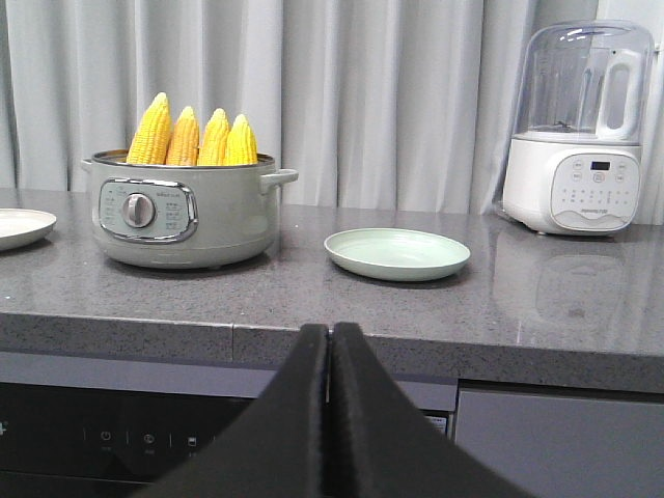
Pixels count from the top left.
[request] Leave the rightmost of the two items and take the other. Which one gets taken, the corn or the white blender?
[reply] The corn
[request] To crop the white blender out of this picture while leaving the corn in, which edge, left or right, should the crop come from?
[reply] Right
